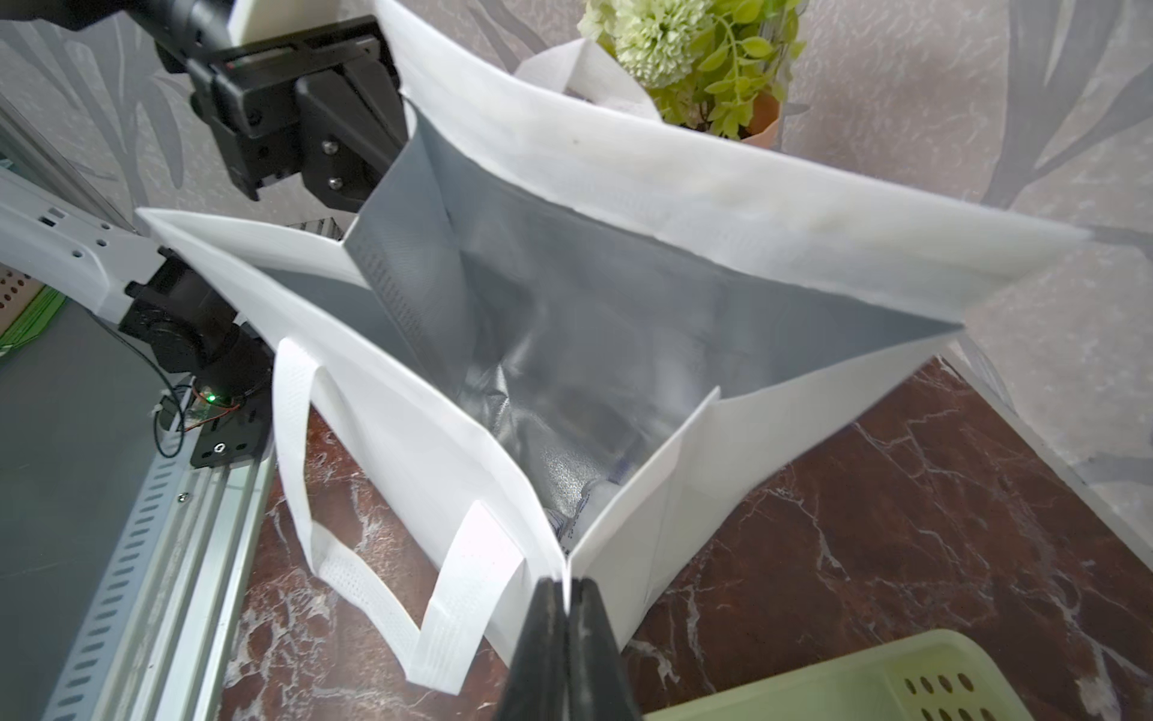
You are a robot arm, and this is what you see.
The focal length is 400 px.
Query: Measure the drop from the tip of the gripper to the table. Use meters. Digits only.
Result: 0.260
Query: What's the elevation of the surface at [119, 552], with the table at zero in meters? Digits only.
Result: 0.000
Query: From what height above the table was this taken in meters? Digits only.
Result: 0.366
